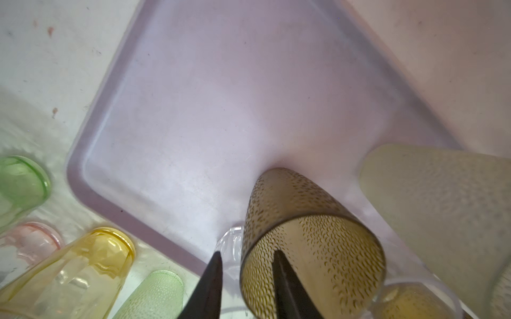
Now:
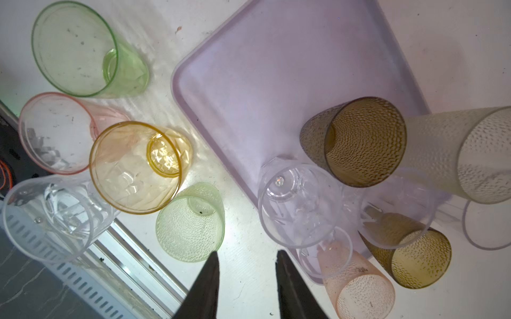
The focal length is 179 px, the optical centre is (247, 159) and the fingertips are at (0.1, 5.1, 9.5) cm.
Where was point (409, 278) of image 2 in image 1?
out of view
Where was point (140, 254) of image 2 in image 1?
out of view
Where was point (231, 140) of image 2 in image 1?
[171, 222]
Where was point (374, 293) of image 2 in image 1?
out of view
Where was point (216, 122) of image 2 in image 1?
[145, 207]
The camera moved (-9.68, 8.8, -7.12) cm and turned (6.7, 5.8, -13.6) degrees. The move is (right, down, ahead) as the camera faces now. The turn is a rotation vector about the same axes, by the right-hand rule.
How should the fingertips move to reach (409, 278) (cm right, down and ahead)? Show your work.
Same point in image 1: out of view, so can't triangulate
Depth ≈ 22.0 cm
Right of the camera ≈ 20.1 cm
Down from the camera ≈ 13.7 cm
Offset = (right, down, depth) − fingertips = (20.1, 13.7, 22.0) − (0.1, 5.1, 9.5) = (20.0, 8.6, 12.5) cm
Between the fingers? no
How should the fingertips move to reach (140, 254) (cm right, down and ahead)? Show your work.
Same point in image 1: out of view, so can't triangulate
Depth ≈ 28.0 cm
Right of the camera ≈ -16.7 cm
Down from the camera ≈ 13.9 cm
Offset = (right, down, depth) − fingertips = (-16.7, 13.9, 28.0) − (0.1, 5.1, 9.5) = (-16.8, 8.8, 18.5) cm
Between the fingers? no
